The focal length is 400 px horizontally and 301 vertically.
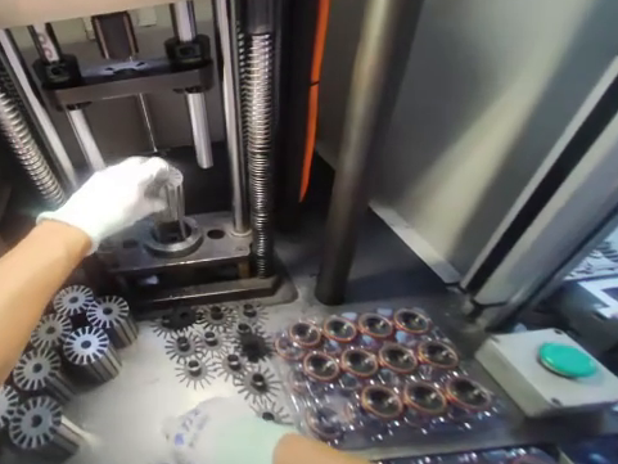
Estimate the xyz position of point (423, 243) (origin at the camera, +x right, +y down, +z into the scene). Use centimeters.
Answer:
(15.9, 1.4, 76.3)

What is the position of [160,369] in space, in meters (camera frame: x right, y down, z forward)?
(-0.186, 0.230, 0.543)

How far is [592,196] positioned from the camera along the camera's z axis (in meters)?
0.419

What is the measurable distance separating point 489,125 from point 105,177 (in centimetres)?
43.1

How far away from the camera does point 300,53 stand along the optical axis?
43.0 cm

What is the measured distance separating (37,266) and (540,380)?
51.2 cm

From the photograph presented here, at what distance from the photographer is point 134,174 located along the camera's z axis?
0.367m

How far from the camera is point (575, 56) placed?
1.342 feet

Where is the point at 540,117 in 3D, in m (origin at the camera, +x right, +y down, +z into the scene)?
(0.209, -0.151, 0.476)

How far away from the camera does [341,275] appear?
0.603 meters

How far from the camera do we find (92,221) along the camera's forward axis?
0.333 metres

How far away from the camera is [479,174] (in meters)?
0.592

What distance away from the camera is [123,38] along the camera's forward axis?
0.873 feet

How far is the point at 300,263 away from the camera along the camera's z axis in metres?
0.688
